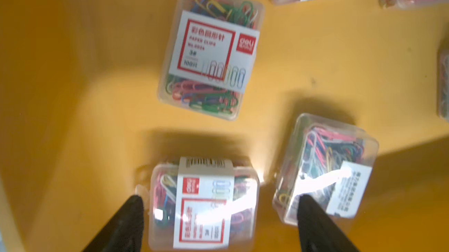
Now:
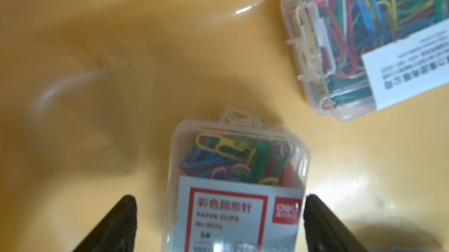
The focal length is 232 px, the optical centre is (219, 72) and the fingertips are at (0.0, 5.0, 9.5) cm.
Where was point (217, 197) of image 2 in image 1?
[203, 27]
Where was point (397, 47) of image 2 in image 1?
out of view
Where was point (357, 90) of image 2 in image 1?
out of view
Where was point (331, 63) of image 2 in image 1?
out of view
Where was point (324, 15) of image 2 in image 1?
out of view
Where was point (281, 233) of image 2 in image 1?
[241, 59]
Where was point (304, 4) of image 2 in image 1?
out of view
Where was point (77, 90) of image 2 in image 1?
out of view
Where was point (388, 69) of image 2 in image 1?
out of view
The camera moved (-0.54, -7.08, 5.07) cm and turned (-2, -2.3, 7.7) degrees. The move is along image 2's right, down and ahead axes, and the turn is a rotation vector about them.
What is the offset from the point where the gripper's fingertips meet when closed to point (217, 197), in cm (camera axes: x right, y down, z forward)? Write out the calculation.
Same point in image 1: (203, 27)
Lens distortion: small, but non-square pixels can throw off triangulation
Depth ≈ 8.5 cm
Right of the camera ≈ -0.1 cm
Down from the camera ≈ 4.3 cm
From the fingertips = (right, down, depth) - fingertips = (-0.1, 4.3, 8.5) - (0.0, 5.0, 9.5) = (-0.1, -0.7, -1.0) cm
Between the fingers? maybe
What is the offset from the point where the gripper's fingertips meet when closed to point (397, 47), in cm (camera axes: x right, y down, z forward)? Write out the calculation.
Same point in image 1: out of view, so can't triangulate
Depth ≈ 8.1 cm
Right of the camera = (x - centre x) · depth / focal length = (397 - 219) · 8.1 / 232 = 6.2 cm
Down from the camera = (y - centre y) · depth / focal length = (47 - 72) · 8.1 / 232 = -0.9 cm
From the fingertips = (right, down, depth) - fingertips = (6.2, -0.9, 8.1) - (0.0, 5.0, 9.5) = (6.2, -5.9, -1.4) cm
Between the fingers? no
